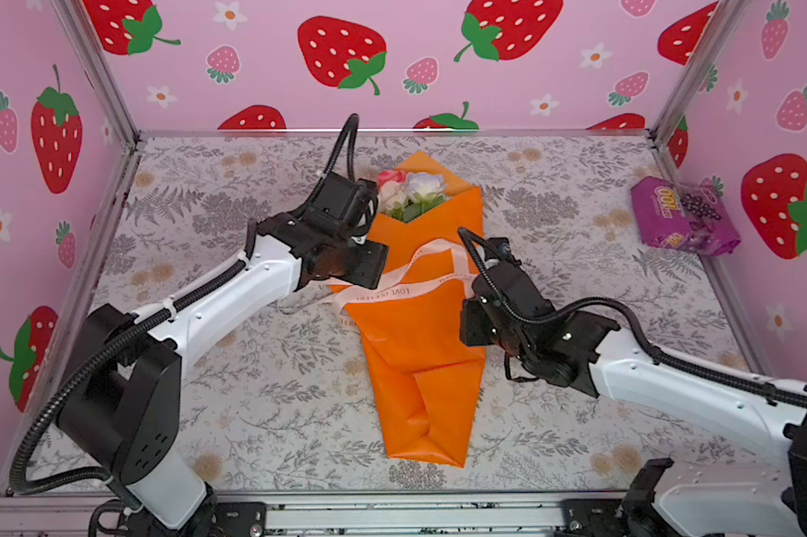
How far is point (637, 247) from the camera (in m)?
1.054
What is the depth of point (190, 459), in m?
0.820
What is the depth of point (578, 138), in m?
1.239
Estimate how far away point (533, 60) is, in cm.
113.7
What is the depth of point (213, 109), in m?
1.221
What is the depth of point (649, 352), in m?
0.552
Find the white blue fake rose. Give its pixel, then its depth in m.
(424, 184), 1.038 m
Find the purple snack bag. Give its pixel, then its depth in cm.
(694, 219), 102.5 cm
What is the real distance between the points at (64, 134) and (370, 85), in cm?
59.7
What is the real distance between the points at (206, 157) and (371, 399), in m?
0.626
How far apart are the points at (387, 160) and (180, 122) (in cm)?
47.4
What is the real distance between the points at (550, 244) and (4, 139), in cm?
94.4
